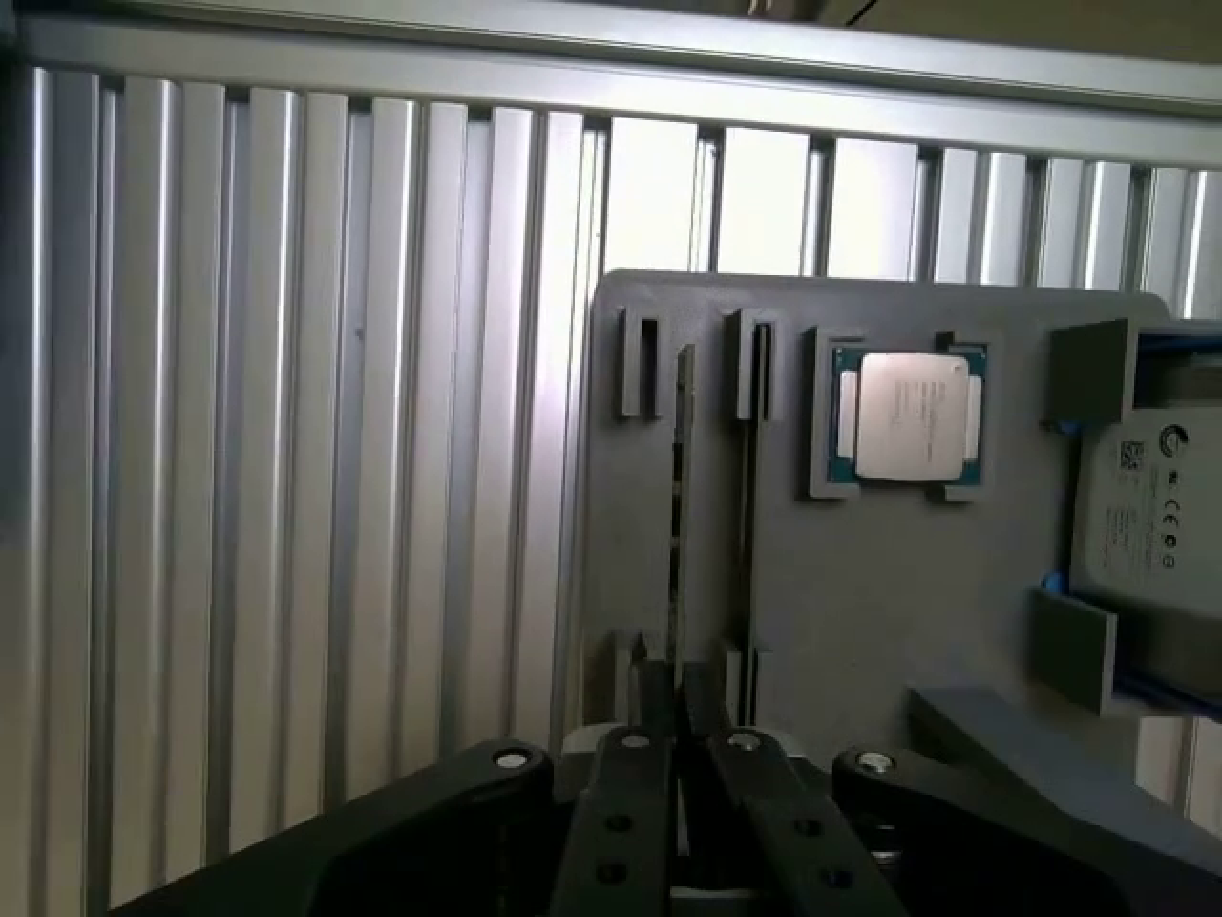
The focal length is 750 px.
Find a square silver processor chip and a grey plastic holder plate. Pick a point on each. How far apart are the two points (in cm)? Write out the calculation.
Square silver processor chip: pixel (909, 430), depth: about 24.7 cm
Grey plastic holder plate: pixel (875, 591), depth: about 26.3 cm
Difference across the image: about 5.6 cm
Depth difference = 26.3 - 24.7 = 1.6 cm
Total distance = sqrt(difference across the image^2 + depth difference^2) = sqrt(5.6^2 + 1.6^2) = 5.8 cm
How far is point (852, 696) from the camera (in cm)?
26.5
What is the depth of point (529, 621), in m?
0.264
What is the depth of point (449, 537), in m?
0.262
